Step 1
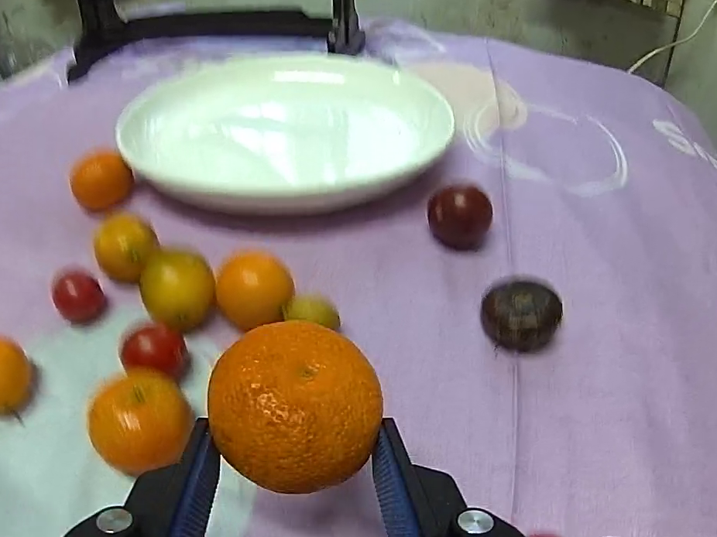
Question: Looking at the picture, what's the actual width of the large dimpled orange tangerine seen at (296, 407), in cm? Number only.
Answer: 4.4

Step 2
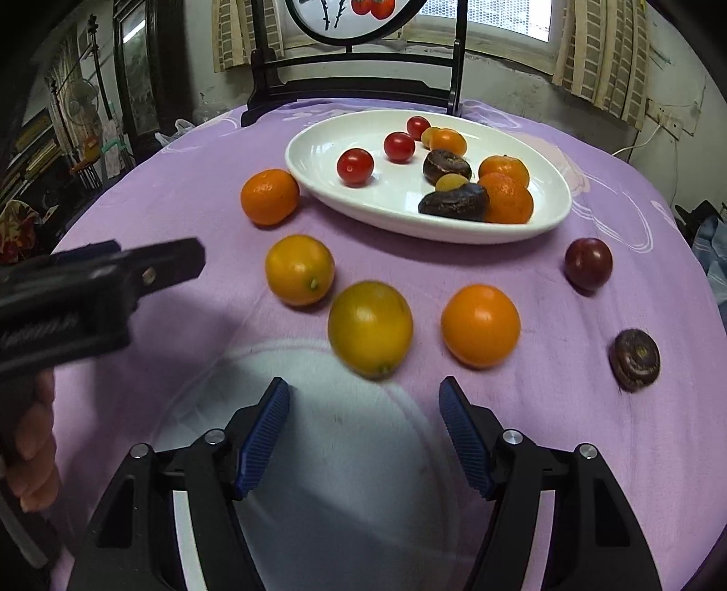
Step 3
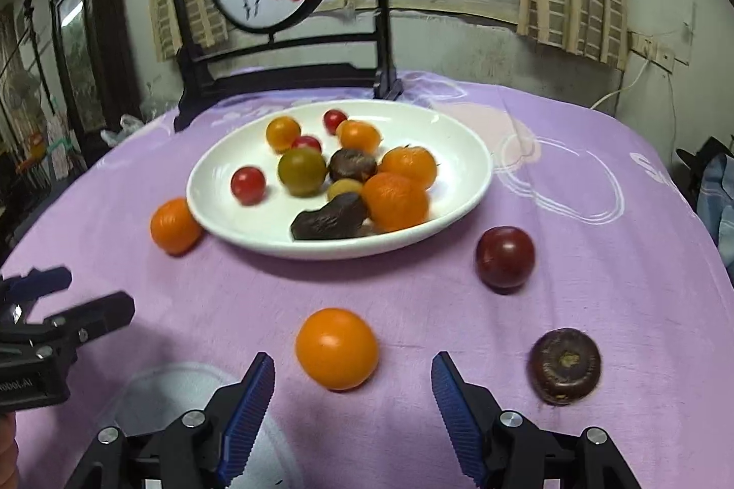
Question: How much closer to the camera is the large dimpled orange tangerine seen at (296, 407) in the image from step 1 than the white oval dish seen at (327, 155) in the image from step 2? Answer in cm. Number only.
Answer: 13.8

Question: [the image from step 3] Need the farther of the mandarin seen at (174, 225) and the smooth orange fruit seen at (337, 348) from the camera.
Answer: mandarin

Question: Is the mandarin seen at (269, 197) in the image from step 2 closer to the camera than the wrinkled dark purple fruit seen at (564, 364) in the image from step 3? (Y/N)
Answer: N

